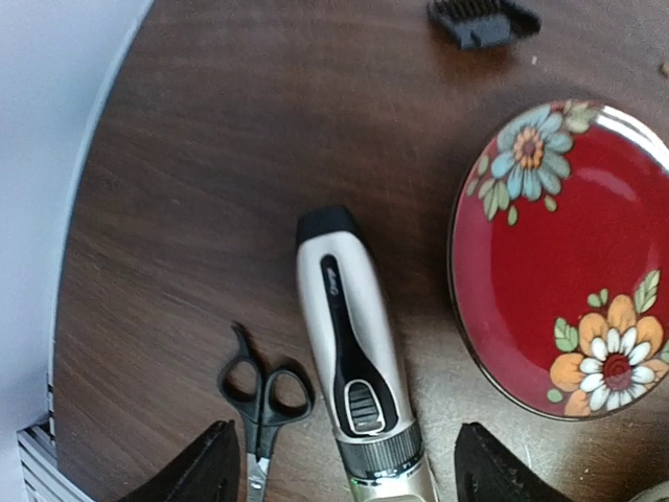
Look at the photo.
The comb stays where it is. Does the scissors need to be moved left or right to reach it? right
camera frame: the location of the comb @ x=479, y=23 relative to the black-and-silver hair clipper @ x=361, y=368, as left/right, up/down, forward/back distances? right: 6.6cm, up: 16.8cm and forward: 1.7cm
do the fingertips undershoot the scissors when the gripper goes 10cm forward? Yes or no? no
